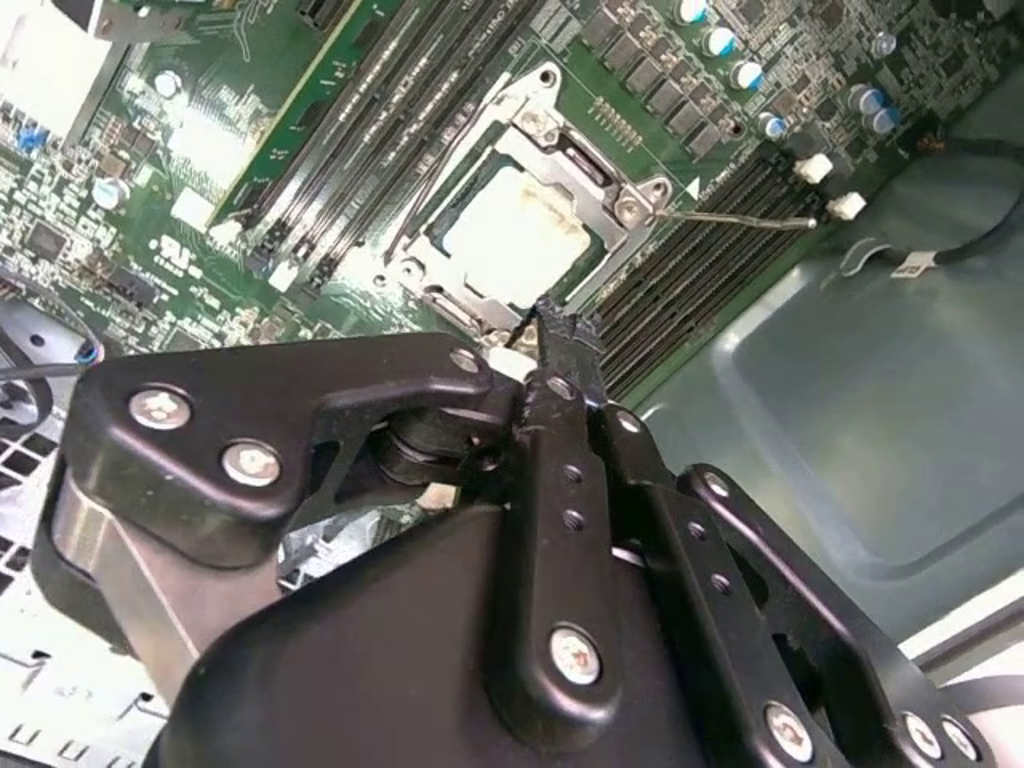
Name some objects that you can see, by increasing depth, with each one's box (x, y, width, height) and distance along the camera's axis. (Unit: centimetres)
green RAM module: [214, 0, 208, 221]; 18.0 cm
black cable: [920, 138, 104, 128]; 18.4 cm
green motherboard: [0, 0, 1021, 397]; 19.4 cm
black cable: [0, 266, 104, 174]; 23.9 cm

